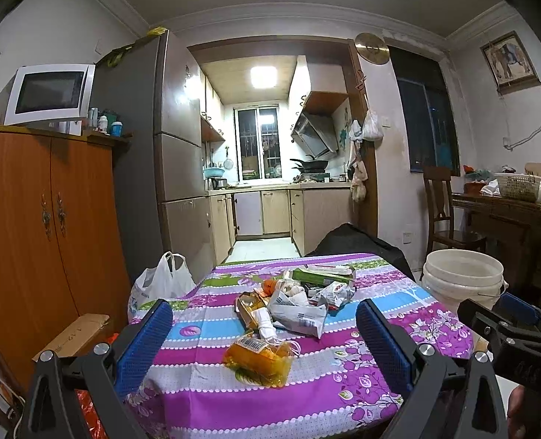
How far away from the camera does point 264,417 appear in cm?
19.8

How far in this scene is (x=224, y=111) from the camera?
3.755m

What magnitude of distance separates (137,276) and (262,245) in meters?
2.314

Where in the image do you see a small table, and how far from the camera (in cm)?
[395, 290], 48.4 cm

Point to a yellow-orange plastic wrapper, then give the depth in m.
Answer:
(258, 358), 0.267 m

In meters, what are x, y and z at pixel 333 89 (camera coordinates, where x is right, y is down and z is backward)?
(0.597, -1.238, -1.844)

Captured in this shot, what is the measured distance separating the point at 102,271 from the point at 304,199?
162.7cm

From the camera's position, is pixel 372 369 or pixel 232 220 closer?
pixel 372 369

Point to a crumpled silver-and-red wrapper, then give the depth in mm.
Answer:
(334,292), 443 mm

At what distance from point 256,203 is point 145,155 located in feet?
8.554

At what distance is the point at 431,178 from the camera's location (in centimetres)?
146.0

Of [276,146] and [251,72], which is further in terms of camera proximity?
[276,146]

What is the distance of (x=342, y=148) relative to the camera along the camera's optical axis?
233.6 cm

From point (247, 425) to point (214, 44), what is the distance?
2.357 metres

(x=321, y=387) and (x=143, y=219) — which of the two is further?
(x=143, y=219)

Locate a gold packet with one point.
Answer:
[250,307]

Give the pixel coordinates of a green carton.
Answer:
(322,278)

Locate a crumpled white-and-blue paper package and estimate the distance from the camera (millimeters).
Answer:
(300,315), 377 millimeters

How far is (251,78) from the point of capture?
282.0cm

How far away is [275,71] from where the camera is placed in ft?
8.700

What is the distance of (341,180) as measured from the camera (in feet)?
7.301

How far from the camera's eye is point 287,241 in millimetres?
3337

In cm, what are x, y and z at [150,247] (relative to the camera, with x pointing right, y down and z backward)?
(-61.3, 13.6, -104.0)
